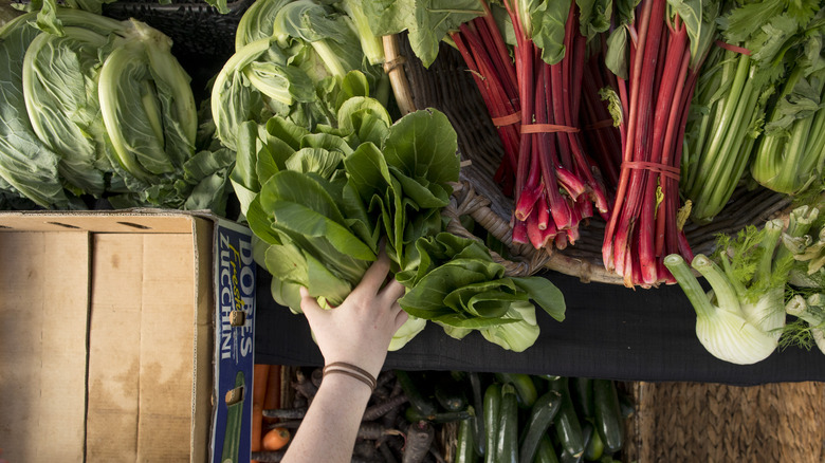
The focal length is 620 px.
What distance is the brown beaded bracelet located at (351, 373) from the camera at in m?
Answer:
0.684
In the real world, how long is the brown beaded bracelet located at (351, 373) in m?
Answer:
0.058
